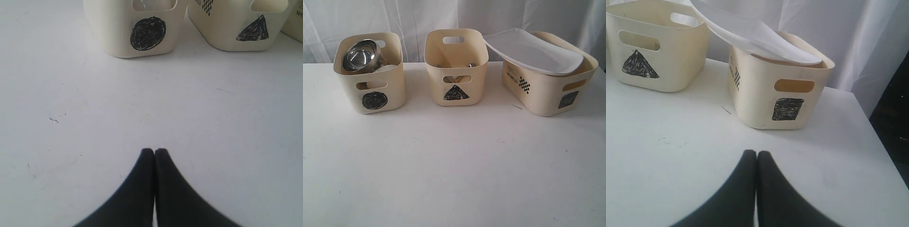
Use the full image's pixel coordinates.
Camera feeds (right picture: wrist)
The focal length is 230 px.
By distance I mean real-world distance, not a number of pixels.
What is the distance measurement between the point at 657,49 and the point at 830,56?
0.519 metres

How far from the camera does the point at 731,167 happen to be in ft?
1.171

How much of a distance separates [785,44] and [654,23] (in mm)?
359

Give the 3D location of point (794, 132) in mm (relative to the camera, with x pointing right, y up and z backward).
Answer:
(75, -60, -472)

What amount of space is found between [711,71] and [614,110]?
0.287 meters

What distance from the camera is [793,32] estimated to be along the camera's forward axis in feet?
2.360

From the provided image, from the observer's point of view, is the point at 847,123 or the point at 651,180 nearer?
the point at 651,180

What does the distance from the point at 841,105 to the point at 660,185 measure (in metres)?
0.494

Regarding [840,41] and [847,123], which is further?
[840,41]

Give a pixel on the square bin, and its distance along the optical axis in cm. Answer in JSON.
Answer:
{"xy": [778, 90], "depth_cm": 40.5}

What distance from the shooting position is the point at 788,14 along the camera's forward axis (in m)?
0.695

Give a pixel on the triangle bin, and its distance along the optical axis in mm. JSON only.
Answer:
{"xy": [655, 44], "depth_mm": 461}

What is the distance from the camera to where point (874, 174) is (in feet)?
1.346

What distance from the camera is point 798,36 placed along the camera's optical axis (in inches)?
28.44

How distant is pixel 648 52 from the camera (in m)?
0.451

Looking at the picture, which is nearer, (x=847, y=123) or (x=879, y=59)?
(x=847, y=123)

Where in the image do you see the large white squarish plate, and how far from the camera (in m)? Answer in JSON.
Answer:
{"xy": [747, 31], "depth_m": 0.527}

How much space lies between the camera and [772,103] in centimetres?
41.3

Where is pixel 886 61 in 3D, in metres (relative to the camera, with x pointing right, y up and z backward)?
(0.388, 0.126, -0.706)

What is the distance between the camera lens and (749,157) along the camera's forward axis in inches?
4.19
